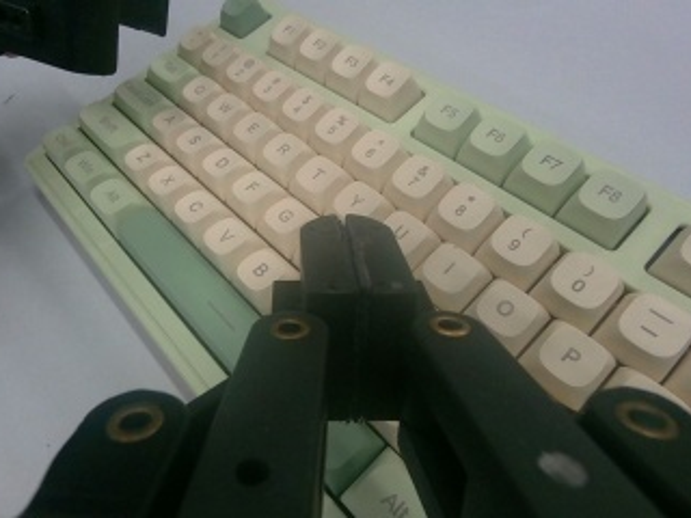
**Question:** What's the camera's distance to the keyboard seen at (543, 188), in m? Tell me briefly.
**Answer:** In camera coordinates, the keyboard seen at (543, 188) has a depth of 0.145 m.

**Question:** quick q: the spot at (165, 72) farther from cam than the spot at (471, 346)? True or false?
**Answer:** True

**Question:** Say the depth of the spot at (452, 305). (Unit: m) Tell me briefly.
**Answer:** From where the picture was taken, the spot at (452, 305) is about 0.134 m away.

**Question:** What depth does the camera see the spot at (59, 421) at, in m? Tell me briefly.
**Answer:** The camera is separated from the spot at (59, 421) by 0.154 m.

